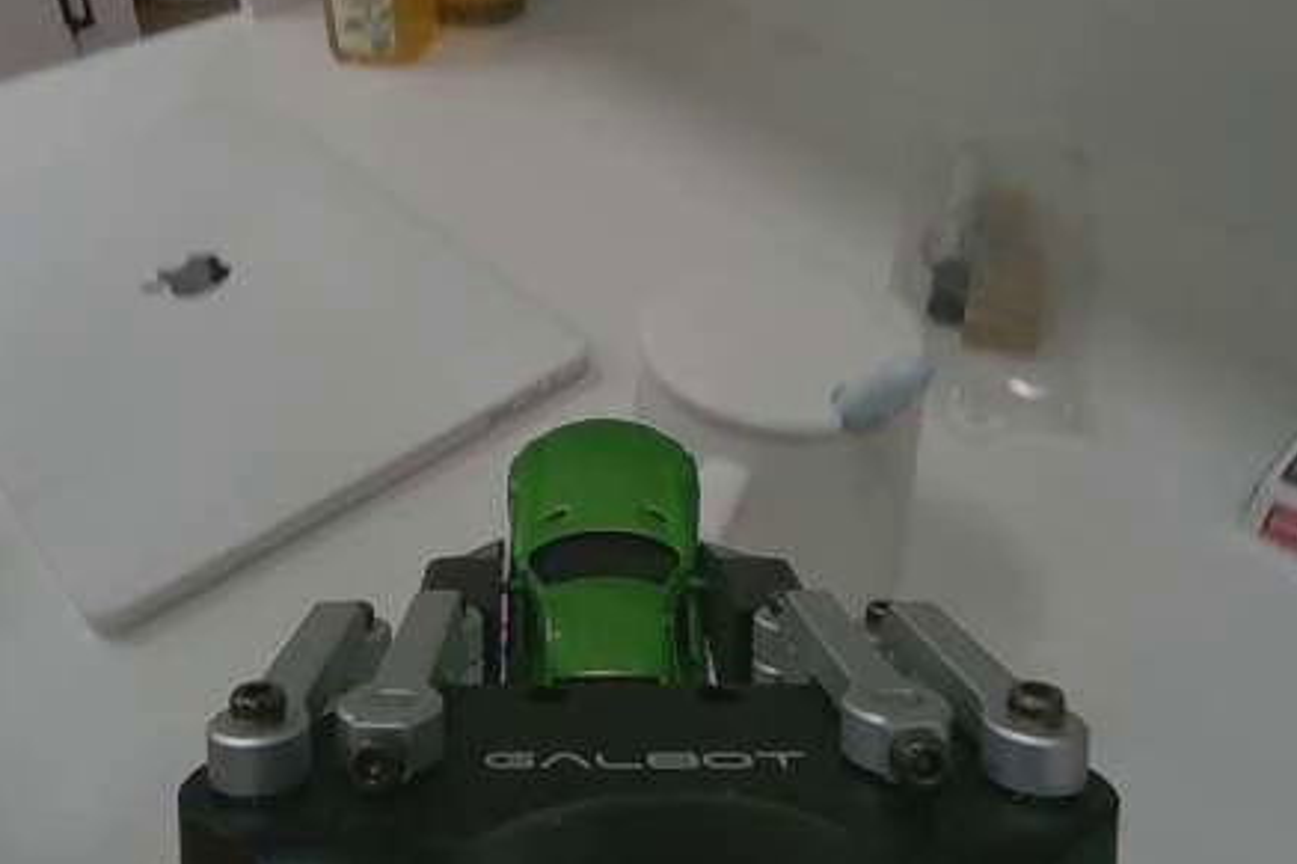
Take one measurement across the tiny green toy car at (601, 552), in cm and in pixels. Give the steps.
Real span: about 3.1 cm
Opposite edges: (512, 555), (699, 550)
Apparent span = sqrt((699 - 512)^2 + (555 - 550)^2) = 187 px
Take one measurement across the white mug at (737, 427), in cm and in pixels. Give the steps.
Real span: about 8.0 cm
Opposite edges: (640, 414), (914, 451)
Apparent span = sqrt((914 - 640)^2 + (451 - 414)^2) = 276 px
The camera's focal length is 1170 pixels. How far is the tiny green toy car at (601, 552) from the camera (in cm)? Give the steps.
Depth = focal length * real span / apparent span = 1170 * 3.1 / 187 = 19.4 cm
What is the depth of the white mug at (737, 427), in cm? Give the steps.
Depth = focal length * real span / apparent span = 1170 * 8.0 / 276 = 33.9 cm
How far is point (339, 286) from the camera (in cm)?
51.0
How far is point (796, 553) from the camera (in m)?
0.337
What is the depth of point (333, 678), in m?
0.144
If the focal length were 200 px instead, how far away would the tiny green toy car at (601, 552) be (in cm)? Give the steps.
Depth = focal length * real span / apparent span = 200 * 3.1 / 187 = 3.3 cm
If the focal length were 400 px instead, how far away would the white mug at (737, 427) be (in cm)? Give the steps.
Depth = focal length * real span / apparent span = 400 * 8.0 / 276 = 11.6 cm
